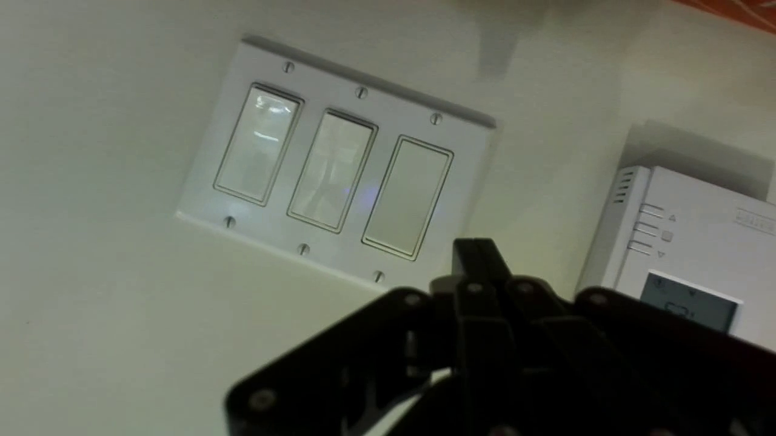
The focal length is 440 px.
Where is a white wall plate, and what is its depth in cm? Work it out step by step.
Pixel: (341, 161)
Opposite edges: (209, 124), (468, 214)
Span in the image = √((468 - 209)² + (214 - 124)²) = 274 px
Physical span ≈ 16.4 cm
Depth = focal length × physical span / span in the image = 440 × 16.4 / 274 = 26.3 cm
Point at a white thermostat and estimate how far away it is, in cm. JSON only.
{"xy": [682, 250], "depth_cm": 24.4}
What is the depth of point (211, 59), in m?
0.271
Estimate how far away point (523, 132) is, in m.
0.267
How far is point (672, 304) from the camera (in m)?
0.243
